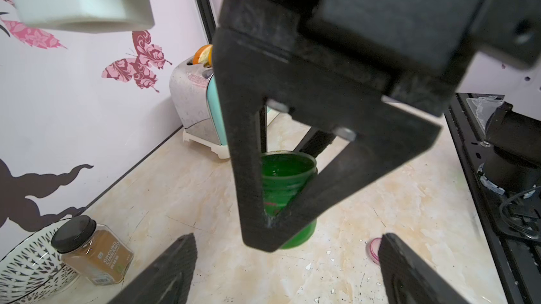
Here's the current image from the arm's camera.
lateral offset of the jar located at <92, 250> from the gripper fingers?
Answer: Left by 26 centimeters.
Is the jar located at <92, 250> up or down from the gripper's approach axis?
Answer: Down.
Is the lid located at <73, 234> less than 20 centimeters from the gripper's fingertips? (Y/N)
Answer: N.
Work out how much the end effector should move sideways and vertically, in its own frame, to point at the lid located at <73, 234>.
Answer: Left by 28 centimeters and down by 16 centimeters.
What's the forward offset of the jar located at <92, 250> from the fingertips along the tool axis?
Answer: Roughly 12 centimeters.
